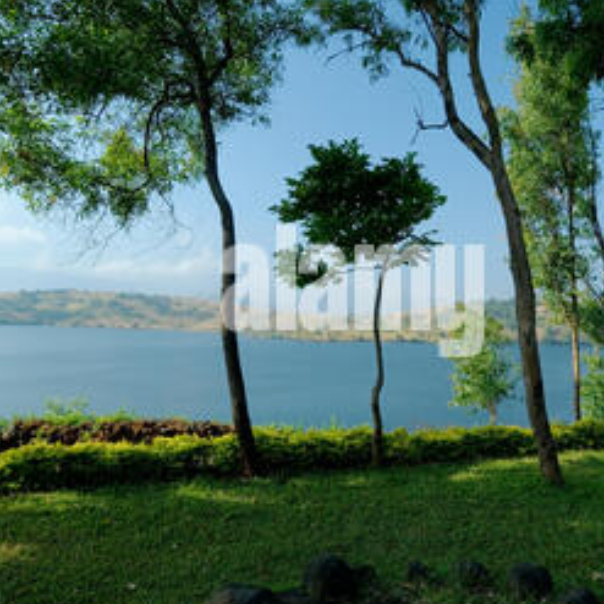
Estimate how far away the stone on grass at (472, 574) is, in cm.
369.1
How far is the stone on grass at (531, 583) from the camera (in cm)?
349.8
